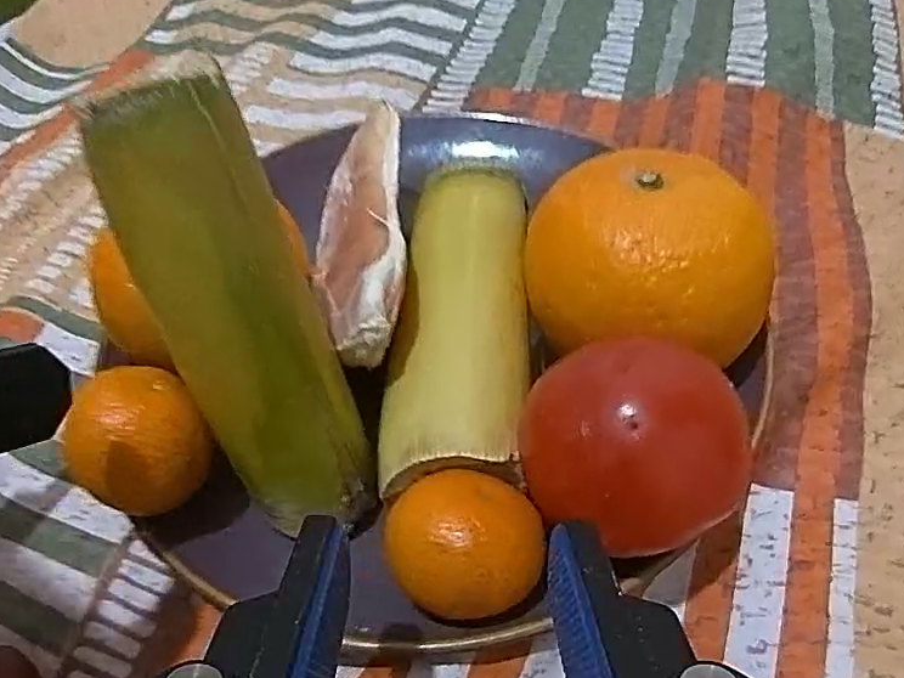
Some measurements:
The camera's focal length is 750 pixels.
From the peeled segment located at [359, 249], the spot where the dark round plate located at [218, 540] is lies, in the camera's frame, 3.4 cm left, 7.3 cm down and 1.7 cm back.
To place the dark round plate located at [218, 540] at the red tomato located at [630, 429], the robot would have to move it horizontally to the right in the image.
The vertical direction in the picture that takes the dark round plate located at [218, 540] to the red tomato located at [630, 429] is up.
